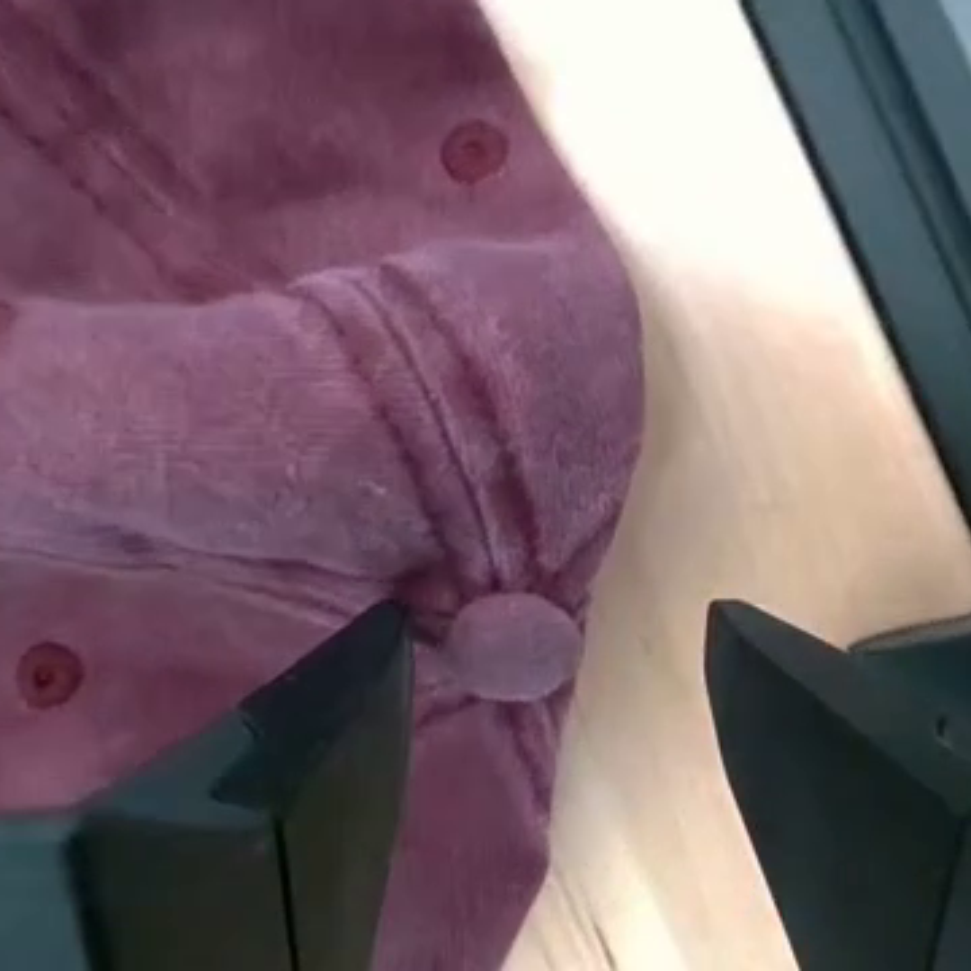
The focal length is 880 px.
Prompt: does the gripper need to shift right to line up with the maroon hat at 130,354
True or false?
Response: False.

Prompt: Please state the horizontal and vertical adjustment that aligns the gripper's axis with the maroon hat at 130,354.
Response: Left by 5.2 centimetres / up by 3.6 centimetres.

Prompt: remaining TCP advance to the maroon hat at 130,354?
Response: 0.5 centimetres.

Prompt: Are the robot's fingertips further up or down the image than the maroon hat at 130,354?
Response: Down.

